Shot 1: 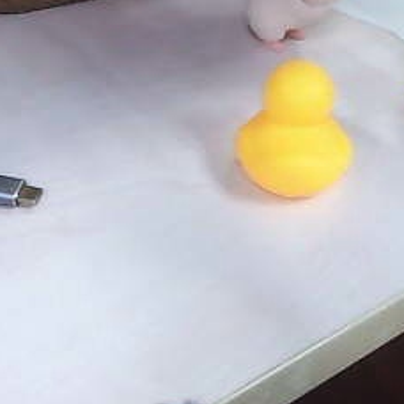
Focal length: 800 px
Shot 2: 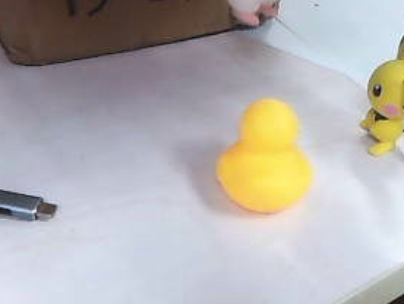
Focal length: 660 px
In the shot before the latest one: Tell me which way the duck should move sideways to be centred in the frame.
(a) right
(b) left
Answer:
b
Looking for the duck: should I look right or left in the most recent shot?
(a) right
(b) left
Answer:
a
